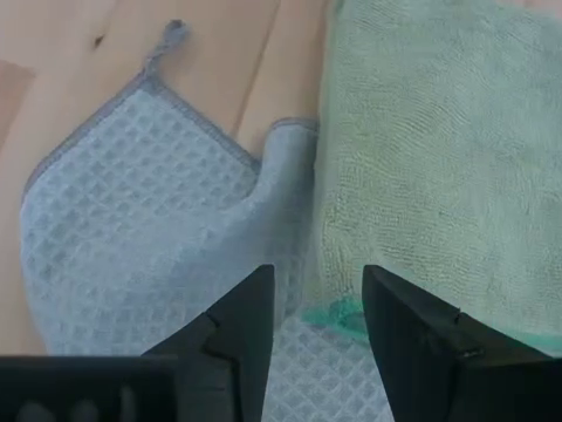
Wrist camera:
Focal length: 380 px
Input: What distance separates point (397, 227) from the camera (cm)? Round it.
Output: 18 centimeters
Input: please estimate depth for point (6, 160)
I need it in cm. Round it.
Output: 16 centimeters
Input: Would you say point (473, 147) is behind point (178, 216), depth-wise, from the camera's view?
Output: yes
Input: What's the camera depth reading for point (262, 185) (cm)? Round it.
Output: 18 centimeters
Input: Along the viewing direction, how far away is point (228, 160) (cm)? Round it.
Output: 18 centimeters
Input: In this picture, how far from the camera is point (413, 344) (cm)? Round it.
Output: 7 centimeters
